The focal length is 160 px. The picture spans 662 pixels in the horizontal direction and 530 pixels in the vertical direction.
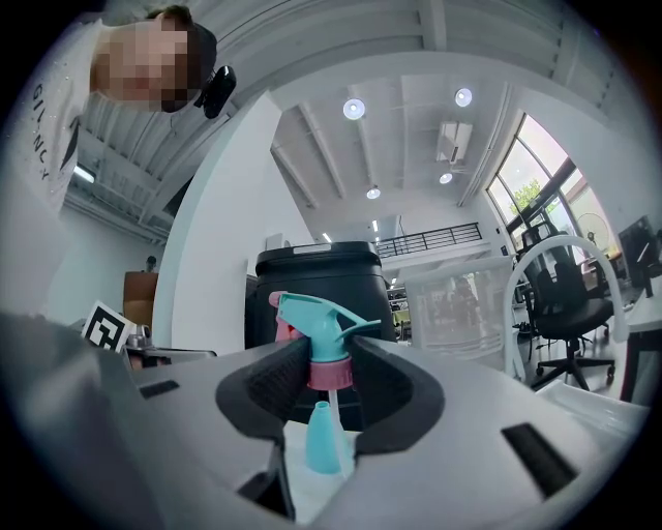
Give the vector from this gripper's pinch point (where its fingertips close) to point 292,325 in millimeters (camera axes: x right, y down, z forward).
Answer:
(-21, -8, 0)

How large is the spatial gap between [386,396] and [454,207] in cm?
680.7

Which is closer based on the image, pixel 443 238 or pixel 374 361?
pixel 374 361

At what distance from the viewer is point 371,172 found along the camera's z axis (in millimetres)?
4956

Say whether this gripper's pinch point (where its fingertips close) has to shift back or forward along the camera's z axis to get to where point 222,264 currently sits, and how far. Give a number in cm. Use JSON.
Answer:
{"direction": "forward", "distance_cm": 32.8}

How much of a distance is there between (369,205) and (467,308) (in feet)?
19.96

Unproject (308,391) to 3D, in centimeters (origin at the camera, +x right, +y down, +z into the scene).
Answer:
(-6.9, 41.5, 41.5)

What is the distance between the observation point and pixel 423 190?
5223 millimetres

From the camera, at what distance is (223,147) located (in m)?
0.46

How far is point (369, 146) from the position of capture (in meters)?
4.01

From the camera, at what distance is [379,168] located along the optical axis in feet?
15.70

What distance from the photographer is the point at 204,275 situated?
36.6 centimetres

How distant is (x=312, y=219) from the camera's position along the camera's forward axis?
21.623 ft

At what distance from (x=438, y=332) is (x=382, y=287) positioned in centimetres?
29.4

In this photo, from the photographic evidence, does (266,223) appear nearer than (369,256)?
No

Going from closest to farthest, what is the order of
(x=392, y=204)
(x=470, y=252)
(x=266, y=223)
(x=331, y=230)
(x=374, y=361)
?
(x=374, y=361)
(x=266, y=223)
(x=470, y=252)
(x=392, y=204)
(x=331, y=230)

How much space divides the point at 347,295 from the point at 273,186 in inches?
102.40

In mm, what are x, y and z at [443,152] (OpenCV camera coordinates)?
(3355, -3275, 3459)

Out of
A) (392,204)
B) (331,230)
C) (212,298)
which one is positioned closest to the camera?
(212,298)

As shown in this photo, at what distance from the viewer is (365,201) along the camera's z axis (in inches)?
234.52

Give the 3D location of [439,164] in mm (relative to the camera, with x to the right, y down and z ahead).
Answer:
(3766, -3422, 4225)

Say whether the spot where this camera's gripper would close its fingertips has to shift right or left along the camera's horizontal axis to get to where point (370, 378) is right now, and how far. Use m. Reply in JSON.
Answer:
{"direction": "right", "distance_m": 0.030}

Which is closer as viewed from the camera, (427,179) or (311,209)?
(427,179)

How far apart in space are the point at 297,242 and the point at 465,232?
571.0cm

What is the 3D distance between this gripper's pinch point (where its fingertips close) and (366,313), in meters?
0.43

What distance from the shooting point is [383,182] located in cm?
543.0

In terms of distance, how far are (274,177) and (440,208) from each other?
18.576 ft
